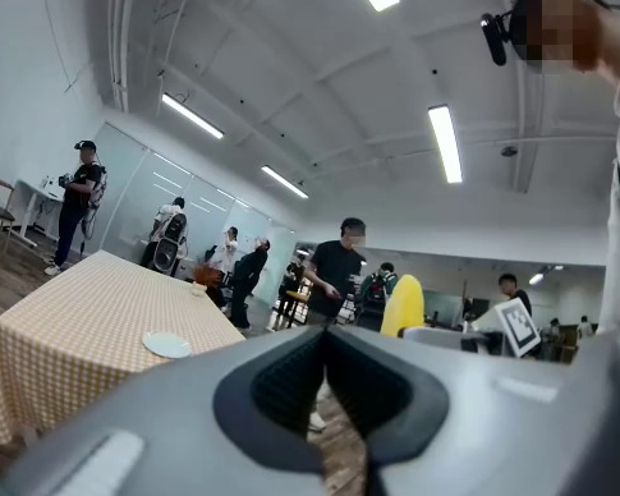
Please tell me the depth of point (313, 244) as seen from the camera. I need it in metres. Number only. 5.35
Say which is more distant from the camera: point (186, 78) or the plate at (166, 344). point (186, 78)
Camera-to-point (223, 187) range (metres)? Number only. 4.06
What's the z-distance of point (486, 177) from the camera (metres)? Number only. 2.63
